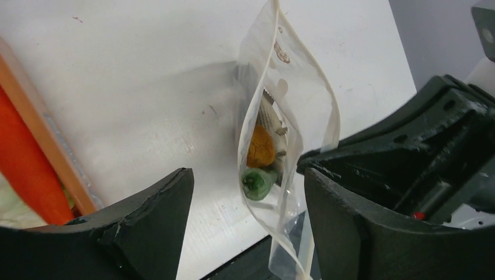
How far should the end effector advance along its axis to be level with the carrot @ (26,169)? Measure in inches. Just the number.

0.6

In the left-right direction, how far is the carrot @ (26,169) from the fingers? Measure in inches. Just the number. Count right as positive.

-6.1

